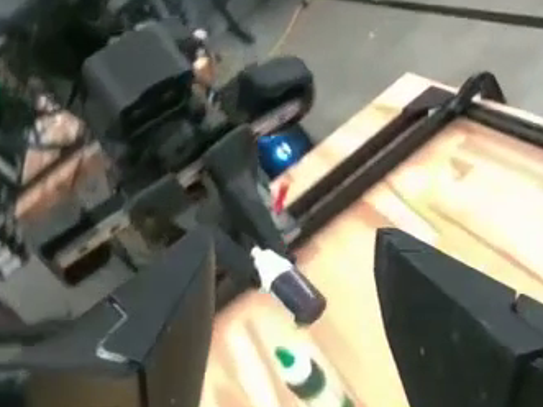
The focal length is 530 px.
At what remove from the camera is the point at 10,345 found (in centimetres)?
67.6

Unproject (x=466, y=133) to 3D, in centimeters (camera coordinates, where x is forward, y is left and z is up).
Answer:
(73.8, -26.9, 9.7)

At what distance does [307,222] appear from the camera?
2.521 feet

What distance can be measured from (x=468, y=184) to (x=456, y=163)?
4.7cm

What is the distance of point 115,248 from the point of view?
302 millimetres

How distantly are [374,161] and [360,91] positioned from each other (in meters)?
2.13

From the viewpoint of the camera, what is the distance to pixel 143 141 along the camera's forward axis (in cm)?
29.1

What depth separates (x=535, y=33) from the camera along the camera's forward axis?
2.30 metres

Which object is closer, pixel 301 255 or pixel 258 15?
pixel 301 255

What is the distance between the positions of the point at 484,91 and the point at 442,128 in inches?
3.05

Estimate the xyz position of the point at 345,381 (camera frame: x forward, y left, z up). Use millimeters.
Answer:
(574, -77, -185)

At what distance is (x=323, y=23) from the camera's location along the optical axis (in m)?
3.77

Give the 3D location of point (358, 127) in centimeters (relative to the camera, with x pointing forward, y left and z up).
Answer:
(88.4, -14.3, 12.7)

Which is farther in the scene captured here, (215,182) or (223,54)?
(223,54)

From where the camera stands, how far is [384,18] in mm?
3253

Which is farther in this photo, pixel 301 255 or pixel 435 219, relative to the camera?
pixel 301 255

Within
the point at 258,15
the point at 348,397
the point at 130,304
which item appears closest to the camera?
the point at 130,304

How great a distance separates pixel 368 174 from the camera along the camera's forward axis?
0.77 metres

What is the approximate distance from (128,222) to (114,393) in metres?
0.25

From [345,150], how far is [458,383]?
78.8 centimetres

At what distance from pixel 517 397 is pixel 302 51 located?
3733 millimetres

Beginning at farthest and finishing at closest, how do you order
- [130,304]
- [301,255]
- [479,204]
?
1. [301,255]
2. [479,204]
3. [130,304]

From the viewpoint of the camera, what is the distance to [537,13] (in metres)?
2.38
